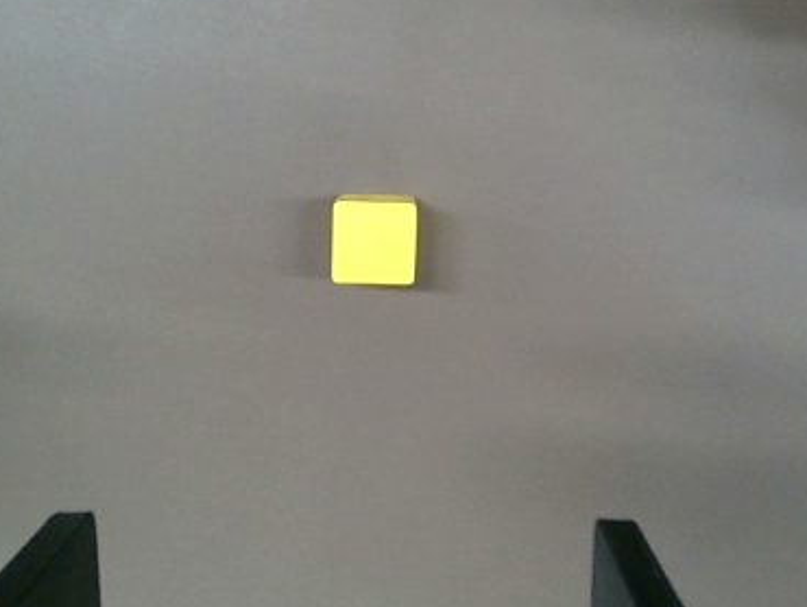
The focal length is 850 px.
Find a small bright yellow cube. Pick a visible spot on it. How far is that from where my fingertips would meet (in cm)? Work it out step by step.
Where the fingertips would meet: pixel (353, 540), depth ≈ 16.4 cm
Small bright yellow cube: pixel (371, 228), depth ≈ 49.6 cm
Ahead = object depth - fingertip depth = 49.6 - 16.4 = 33.2 cm
Right of the fingertips ≈ -1.1 cm
Down from the fingertips ≈ -6.2 cm
Straight-line distance = √(ahead² + right² + down²) = √(33.2² + (-1.1)² + (-6.2)²) = 33.8 cm
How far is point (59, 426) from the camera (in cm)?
57.0
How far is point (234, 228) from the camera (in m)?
0.547
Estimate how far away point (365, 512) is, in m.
0.571
